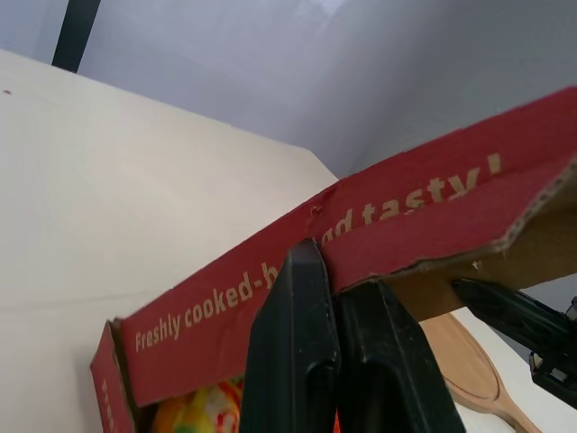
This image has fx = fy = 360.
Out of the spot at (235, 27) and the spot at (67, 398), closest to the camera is the spot at (67, 398).
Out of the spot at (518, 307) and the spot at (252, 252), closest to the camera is the spot at (252, 252).
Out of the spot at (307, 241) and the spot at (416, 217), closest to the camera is the spot at (416, 217).
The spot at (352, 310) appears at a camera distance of 2.6 in.
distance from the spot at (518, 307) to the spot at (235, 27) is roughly 33.3 in
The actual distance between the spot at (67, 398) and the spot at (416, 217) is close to 7.8 in.
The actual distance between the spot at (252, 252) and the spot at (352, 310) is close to 2.5 in.
